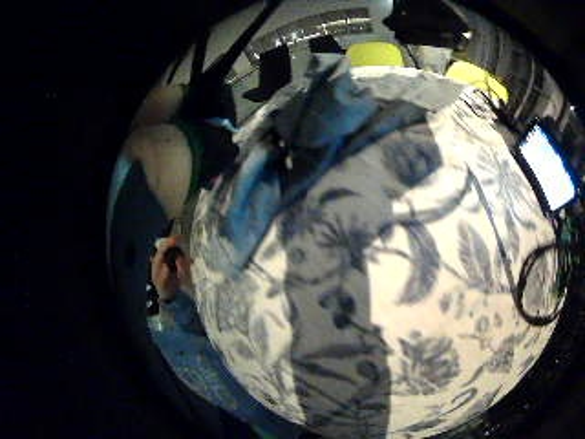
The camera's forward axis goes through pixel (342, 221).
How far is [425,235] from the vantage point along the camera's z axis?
0.12 meters

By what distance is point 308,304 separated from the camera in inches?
5.05

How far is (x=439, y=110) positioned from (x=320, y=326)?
340 mm

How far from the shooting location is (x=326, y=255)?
0.14m

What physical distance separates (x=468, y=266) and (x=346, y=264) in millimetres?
116

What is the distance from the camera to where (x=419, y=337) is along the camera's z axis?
93mm

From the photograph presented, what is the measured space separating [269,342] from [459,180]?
0.916 feet

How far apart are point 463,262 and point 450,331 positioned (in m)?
0.07

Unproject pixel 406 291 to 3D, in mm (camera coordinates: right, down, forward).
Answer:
(54, 60, 111)

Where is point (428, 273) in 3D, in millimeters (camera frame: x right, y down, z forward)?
(74, 45, 110)

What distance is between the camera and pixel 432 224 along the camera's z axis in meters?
0.12

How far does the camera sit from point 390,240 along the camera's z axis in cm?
13.0

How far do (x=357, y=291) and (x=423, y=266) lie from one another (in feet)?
0.20

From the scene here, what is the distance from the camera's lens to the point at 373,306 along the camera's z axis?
0.11 meters

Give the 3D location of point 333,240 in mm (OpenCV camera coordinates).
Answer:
(-9, 19, 145)

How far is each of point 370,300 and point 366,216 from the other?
0.256 ft

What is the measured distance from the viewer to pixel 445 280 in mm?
104

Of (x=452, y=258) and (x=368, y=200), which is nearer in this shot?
(x=452, y=258)

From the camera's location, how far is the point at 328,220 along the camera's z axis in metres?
0.15
